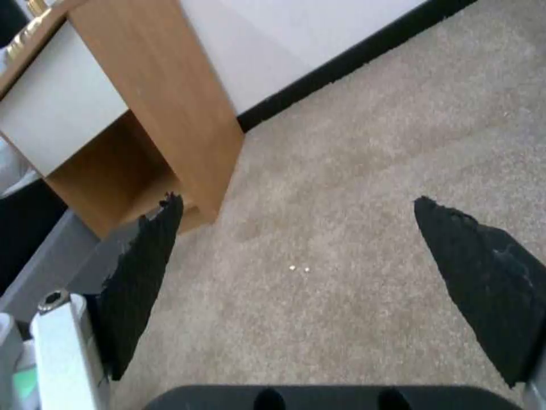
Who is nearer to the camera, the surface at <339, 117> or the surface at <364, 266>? the surface at <364, 266>
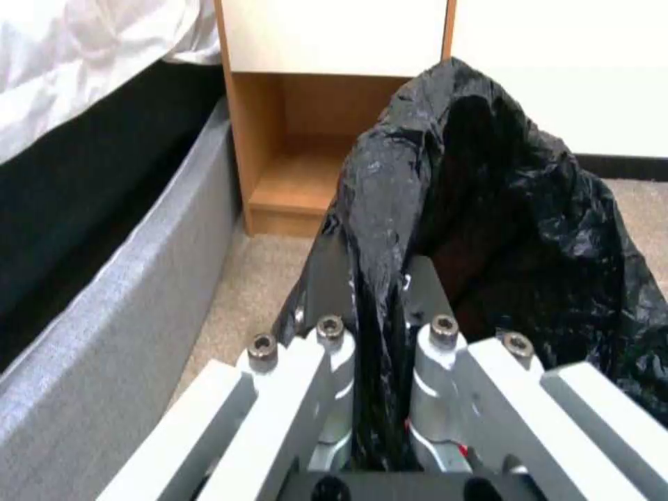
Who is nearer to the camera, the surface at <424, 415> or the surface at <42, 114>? the surface at <424, 415>
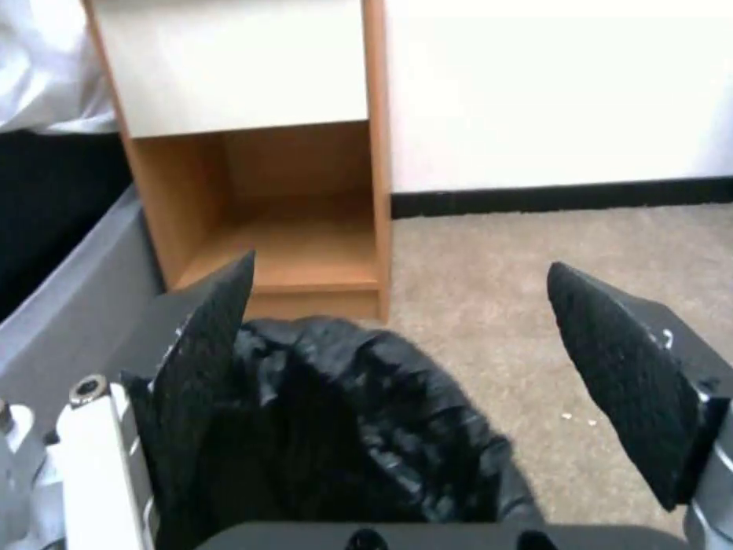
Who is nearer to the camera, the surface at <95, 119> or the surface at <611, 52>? the surface at <95, 119>
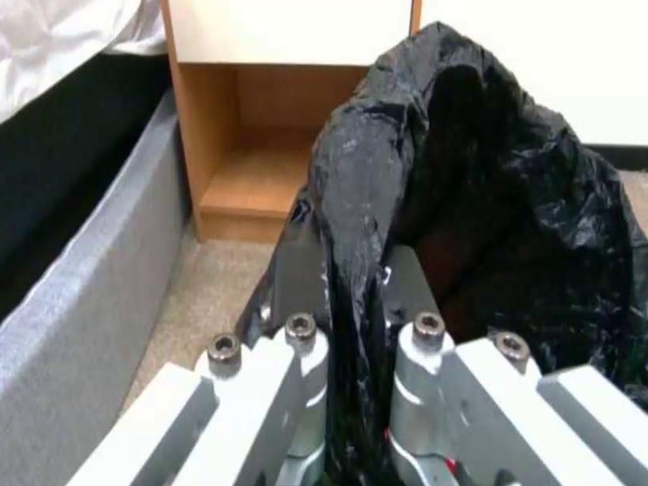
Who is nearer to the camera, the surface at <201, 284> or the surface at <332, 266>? the surface at <332, 266>
